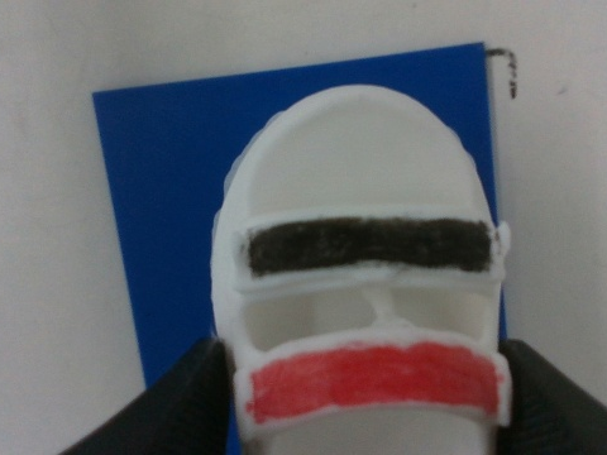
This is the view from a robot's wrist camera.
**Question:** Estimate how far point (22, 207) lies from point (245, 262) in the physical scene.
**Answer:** My estimate is 10 centimeters.

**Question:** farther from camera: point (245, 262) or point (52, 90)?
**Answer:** Point (52, 90) is more distant.

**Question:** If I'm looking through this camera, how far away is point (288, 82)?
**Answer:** Depth: 15 centimeters.

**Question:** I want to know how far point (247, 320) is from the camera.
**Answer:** Depth: 10 centimeters.

